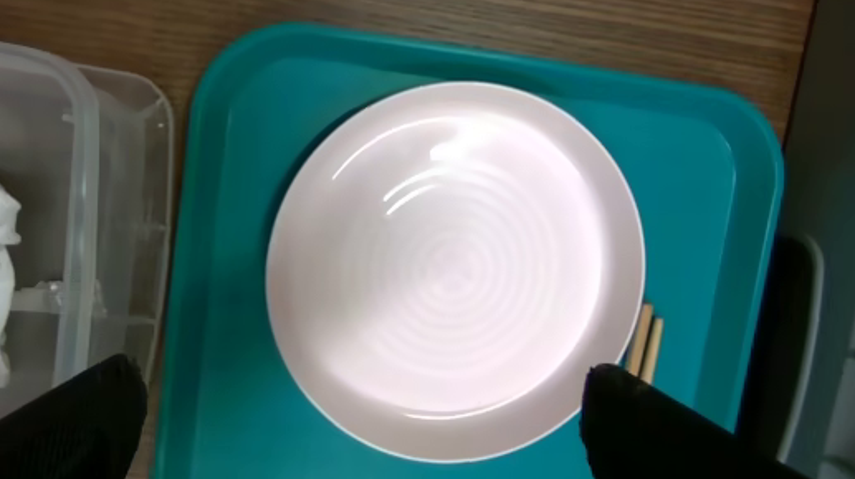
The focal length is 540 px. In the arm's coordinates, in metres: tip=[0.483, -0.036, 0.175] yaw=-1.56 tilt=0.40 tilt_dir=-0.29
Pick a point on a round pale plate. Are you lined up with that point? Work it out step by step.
Round pale plate: pixel (455, 268)
Spot straight below the gripper: (320, 237)
Gap right in the picture ≈ 0.068 m
Gap up in the picture ≈ -0.017 m
Picture right, in the arm's axes = (cos(yaw), sin(yaw)) = (cos(-1.56), sin(-1.56)) = (0.011, -1.000)
Picture up, in the arm's axes = (-sin(yaw), cos(yaw)) = (1.000, 0.011)
Move = gap right × picture right + gap up × picture up = 0.068 × (0.011, -1.000) + (-0.017) × (1.000, 0.011) = (-0.016, -0.068) m
Target = tip + move = (0.483, -0.036) + (-0.016, -0.068) = (0.467, -0.104) m
Distance to move = √((-0.016)² + (-0.068)²) = 0.070 m
Lined up (within 0.02 m)? 0.070 ≥ 0.02, so no
